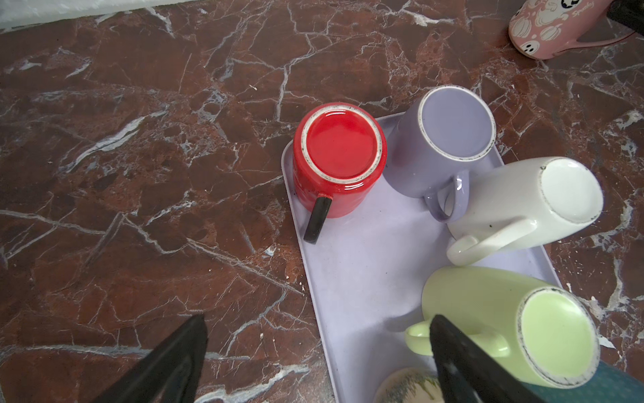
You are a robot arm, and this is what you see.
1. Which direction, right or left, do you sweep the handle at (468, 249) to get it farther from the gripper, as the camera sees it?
right
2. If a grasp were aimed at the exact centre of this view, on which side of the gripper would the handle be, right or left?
right
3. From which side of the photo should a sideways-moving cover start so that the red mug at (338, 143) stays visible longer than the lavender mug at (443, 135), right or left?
right
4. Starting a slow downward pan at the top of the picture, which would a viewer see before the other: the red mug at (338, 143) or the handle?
the red mug
